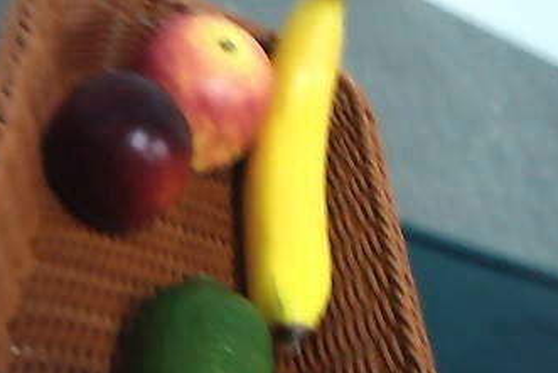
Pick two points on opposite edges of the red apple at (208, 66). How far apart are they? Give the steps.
Actual size ≈ 7.1 cm
Edges: (183, 16), (249, 149)
Size in pixels = sqrt((249 - 183)^2 + (149 - 16)^2) = 148 px
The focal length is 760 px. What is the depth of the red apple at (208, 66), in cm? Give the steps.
Depth = focal length * actual size / size in pixels = 760 * 7.1 / 148 = 36.5 cm
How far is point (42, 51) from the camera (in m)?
0.338
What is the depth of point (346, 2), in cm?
66.2
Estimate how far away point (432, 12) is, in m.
0.745
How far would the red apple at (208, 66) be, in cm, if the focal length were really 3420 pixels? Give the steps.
Depth = focal length * actual size / size in pixels = 3420 * 7.1 / 148 = 164.1 cm
